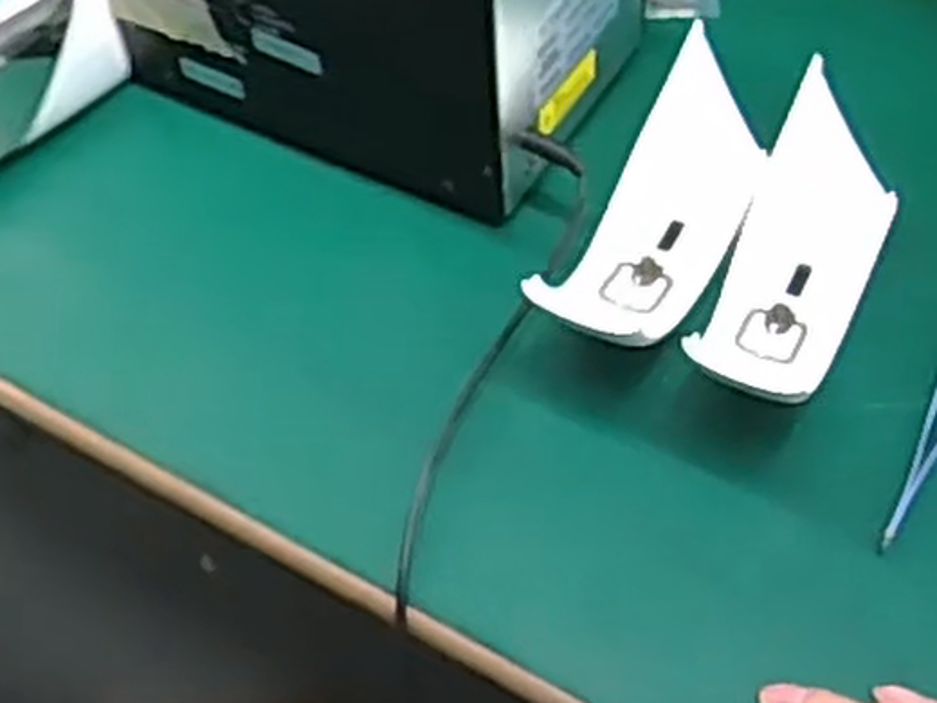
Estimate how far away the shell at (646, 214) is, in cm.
51.4
